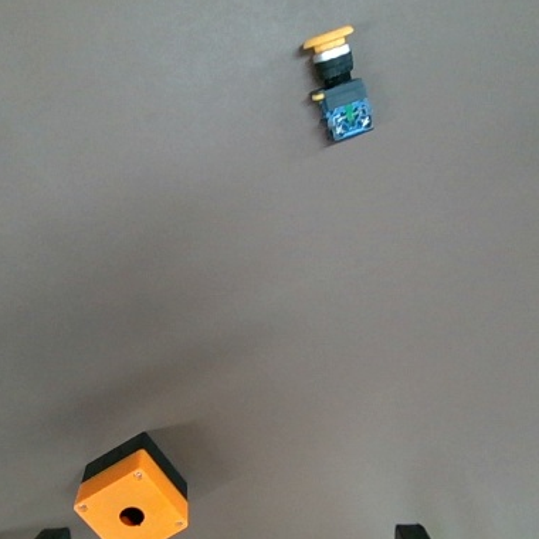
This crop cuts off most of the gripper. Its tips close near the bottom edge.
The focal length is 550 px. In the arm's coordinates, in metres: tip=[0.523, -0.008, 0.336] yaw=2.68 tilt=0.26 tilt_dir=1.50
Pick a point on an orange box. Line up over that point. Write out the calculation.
Orange box: at (132, 494)
Spot straight below the gripper: (212, 270)
Gap right in the image ≈ -0.079 m
Gap up in the image ≈ -0.182 m
Image right, in the arm's axes = (cos(yaw), sin(yaw)) = (cos(2.68), sin(2.68)) = (-0.895, 0.445)
Image up, in the arm's axes = (-sin(yaw), cos(yaw)) = (-0.445, -0.895)
Move = gap right * image right + gap up * image up = -0.079 * (-0.895, 0.445) + (-0.182) * (-0.445, -0.895) = (0.152, 0.128) m
Target = tip + move = (0.523, -0.008) + (0.152, 0.128) = (0.675, 0.120) m
Length of the move = sqrt(0.152^2 + 0.128^2) = 0.199 m
Lined up already (within 0.02 m)? 0.199 >= 0.02, so no
